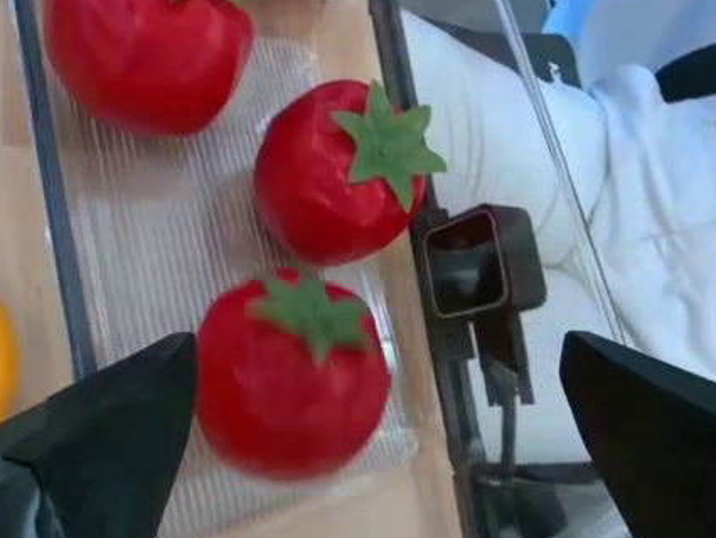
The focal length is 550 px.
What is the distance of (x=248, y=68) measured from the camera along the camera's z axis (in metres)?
0.251

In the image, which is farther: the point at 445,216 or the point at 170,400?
the point at 445,216

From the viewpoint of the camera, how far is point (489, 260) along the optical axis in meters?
0.235

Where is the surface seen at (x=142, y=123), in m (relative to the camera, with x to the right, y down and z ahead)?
(-0.073, -0.049, 0.181)

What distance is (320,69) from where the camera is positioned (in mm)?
273

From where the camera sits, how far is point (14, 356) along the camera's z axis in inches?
5.63

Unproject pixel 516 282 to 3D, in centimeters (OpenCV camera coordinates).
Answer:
(6.5, 0.6, 23.1)

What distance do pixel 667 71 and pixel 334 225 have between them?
0.585 metres

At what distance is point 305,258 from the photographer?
0.688 ft

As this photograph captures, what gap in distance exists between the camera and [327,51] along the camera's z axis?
27.9 cm

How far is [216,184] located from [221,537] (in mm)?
136

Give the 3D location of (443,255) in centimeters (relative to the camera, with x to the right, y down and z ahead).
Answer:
(3.9, -0.6, 25.3)

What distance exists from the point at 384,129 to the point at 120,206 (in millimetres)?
104

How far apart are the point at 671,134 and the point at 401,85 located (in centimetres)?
32.6

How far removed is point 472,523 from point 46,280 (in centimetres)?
20.4

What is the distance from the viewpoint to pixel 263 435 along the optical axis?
5.85 inches

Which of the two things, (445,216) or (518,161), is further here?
(518,161)

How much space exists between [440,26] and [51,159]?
0.816 ft

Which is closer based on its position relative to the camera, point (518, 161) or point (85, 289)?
point (85, 289)

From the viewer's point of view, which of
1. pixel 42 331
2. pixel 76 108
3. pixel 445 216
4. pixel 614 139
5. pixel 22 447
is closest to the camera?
pixel 22 447

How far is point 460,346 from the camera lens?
0.832 ft

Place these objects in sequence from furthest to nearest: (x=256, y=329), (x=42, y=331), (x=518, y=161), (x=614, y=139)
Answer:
(x=614, y=139) > (x=518, y=161) > (x=42, y=331) > (x=256, y=329)

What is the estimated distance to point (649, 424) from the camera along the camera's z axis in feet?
0.275
